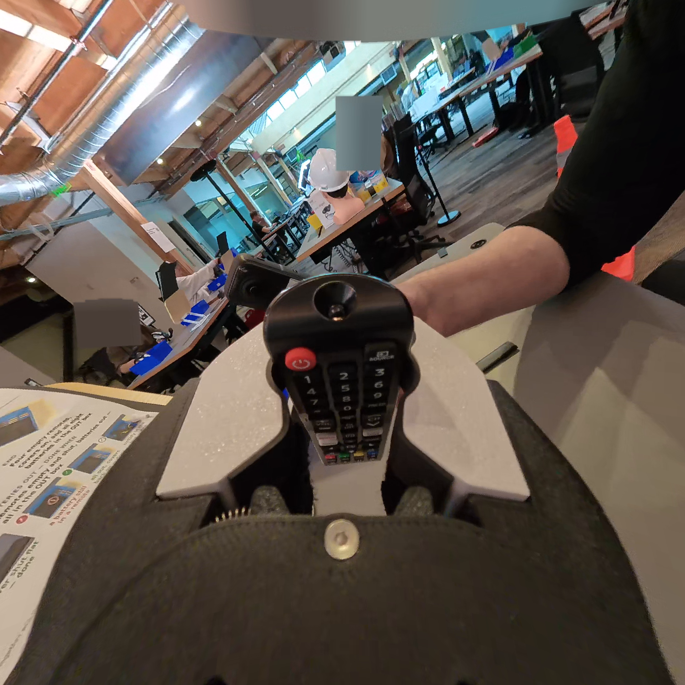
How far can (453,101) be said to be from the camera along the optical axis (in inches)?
168.42

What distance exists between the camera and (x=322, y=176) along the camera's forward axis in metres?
1.55

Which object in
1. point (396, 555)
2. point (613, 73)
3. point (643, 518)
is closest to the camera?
point (396, 555)

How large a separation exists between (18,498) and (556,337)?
0.57 metres

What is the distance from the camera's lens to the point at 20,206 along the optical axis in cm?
377.6

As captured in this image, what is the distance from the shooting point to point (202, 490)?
6.0cm

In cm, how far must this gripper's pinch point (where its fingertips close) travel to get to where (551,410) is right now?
28.1

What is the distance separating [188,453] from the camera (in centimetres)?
6.7

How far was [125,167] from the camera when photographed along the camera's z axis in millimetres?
3822

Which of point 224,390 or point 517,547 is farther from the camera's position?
point 224,390

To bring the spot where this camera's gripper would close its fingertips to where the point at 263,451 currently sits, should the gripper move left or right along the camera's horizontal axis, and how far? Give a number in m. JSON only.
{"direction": "left", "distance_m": 0.019}

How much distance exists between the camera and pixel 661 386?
261 mm

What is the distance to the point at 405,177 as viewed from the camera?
2097 millimetres

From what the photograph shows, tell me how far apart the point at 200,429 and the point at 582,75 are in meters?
2.91

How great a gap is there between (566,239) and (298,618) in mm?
408

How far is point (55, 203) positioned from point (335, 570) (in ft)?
24.22

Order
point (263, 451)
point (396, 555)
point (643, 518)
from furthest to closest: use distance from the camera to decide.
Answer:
point (643, 518) > point (263, 451) > point (396, 555)

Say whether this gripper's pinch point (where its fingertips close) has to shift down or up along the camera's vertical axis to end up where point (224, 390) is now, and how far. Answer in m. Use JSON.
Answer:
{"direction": "down", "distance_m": 0.024}

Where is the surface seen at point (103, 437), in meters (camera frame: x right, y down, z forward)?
(-0.258, 0.103, 0.311)

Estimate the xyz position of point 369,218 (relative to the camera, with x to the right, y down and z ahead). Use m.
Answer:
(0.160, -0.740, 1.711)

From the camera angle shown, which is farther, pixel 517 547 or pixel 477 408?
pixel 477 408

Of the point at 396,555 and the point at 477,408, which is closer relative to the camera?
the point at 396,555

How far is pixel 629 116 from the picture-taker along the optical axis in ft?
0.87

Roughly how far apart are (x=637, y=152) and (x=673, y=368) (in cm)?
20.5

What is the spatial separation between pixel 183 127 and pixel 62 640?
484.2cm

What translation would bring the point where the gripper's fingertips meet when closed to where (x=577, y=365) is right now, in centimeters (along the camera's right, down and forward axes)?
(26.0, 3.6, 17.6)

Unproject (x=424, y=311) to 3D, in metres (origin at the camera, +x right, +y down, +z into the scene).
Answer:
(0.083, -0.031, 0.291)
